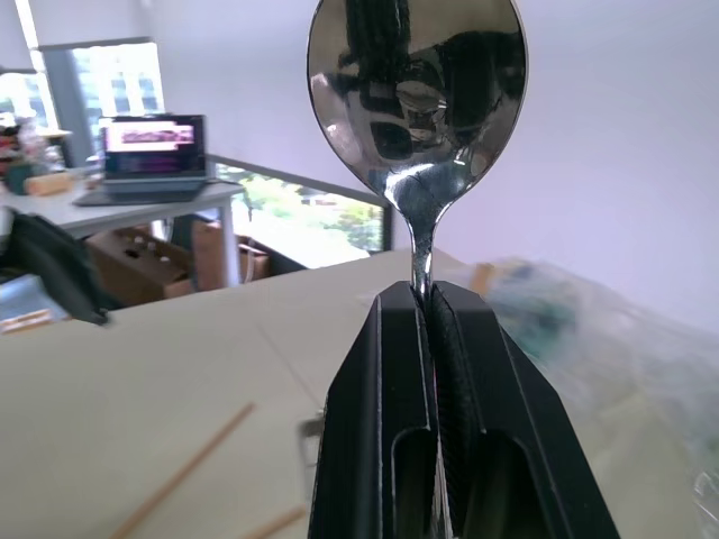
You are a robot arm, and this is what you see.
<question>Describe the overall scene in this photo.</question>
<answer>A dark gripper holds a shiny metal spoon upright above a pale tabletop with thin wooden sticks and clear plastic on it. Behind it, a laptop sits on a desk near some windows, with cardboard boxes underneath. The background is blurry and the wall is plain and light-coloured.</answer>
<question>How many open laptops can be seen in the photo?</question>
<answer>One</answer>
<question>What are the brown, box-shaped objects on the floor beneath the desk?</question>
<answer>Cardboard boxes</answer>
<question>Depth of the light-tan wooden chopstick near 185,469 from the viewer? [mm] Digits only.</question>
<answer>381</answer>
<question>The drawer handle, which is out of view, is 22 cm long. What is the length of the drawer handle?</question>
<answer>The drawer handle is 22 cm long.</answer>
